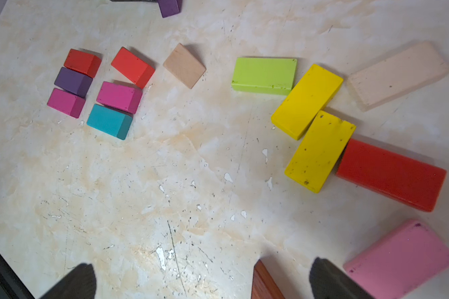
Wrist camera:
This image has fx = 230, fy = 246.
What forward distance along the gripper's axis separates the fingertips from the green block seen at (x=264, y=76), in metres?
0.166 m.
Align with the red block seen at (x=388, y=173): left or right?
Right, judging by the image.
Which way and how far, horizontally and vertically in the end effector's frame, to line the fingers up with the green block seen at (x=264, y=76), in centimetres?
Move the gripper 6.0 cm to the right and 4.6 cm up.
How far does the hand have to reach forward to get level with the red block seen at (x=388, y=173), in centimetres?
About 8.0 cm along the axis.
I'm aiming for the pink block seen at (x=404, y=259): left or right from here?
Right, no doubt.
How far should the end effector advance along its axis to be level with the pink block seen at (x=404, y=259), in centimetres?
Looks like 4.4 cm.
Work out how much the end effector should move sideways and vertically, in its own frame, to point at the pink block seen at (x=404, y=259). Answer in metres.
To center the pink block seen at (x=404, y=259) on the tool axis, the gripper moves 0.138 m to the right and 0.046 m down.
